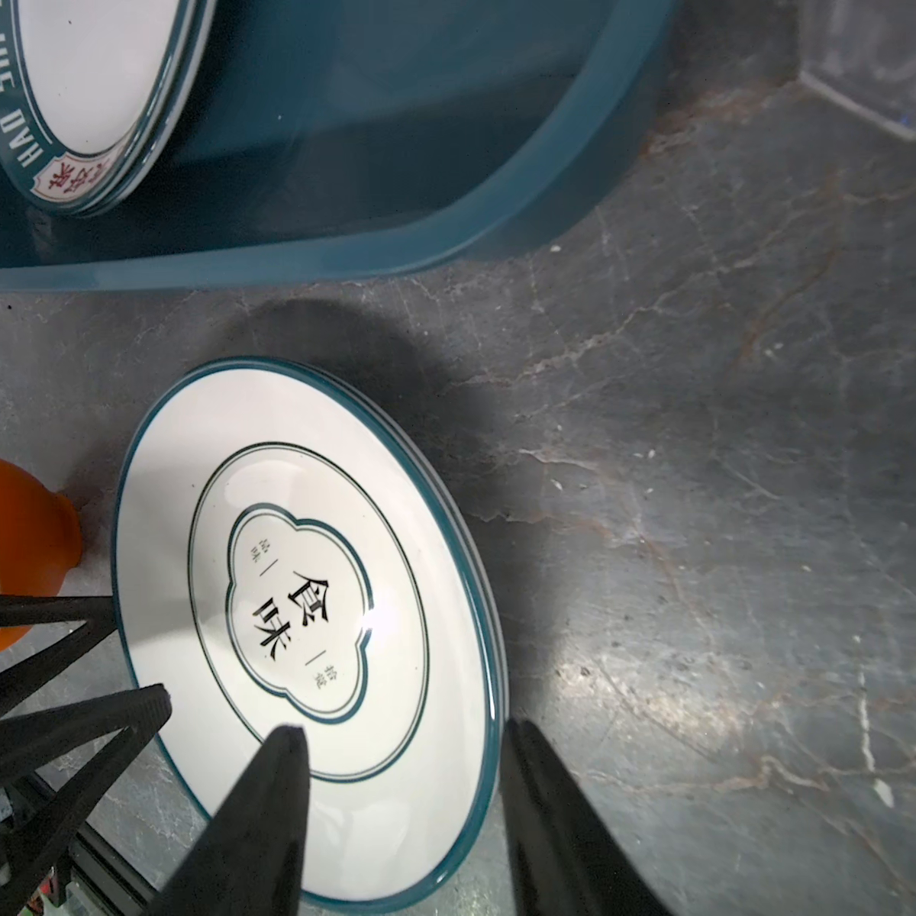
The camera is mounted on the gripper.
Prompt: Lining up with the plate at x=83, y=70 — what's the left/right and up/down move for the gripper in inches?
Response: Move 5.7 in to the left and 5.1 in up to align with the plate at x=83, y=70.

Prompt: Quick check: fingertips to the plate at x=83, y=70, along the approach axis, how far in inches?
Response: Still 9.0 in.

